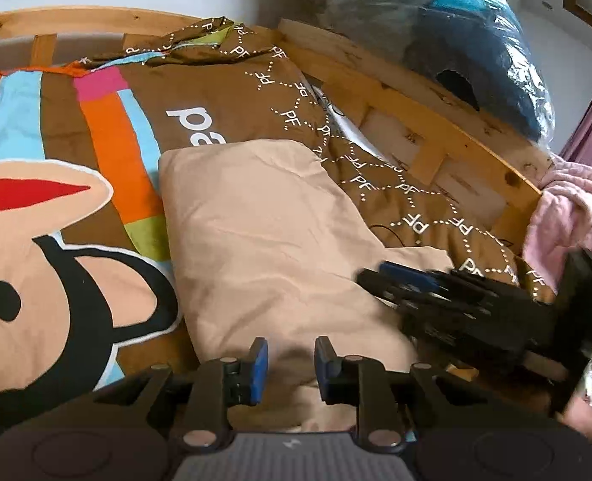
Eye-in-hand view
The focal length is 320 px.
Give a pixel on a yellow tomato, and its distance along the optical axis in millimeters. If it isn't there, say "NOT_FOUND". NOT_FOUND
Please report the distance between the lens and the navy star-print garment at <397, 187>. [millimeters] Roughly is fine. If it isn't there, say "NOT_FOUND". NOT_FOUND
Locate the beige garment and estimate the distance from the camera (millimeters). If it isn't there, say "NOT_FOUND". <263, 247>, 229 millimetres
